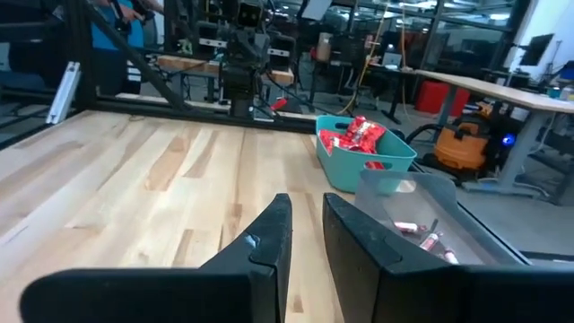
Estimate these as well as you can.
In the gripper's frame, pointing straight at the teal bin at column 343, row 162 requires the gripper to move down.
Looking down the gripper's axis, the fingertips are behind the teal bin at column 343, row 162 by 33.7 centimeters.
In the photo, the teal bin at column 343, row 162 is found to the right of the gripper.
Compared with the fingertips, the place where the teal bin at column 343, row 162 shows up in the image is higher.
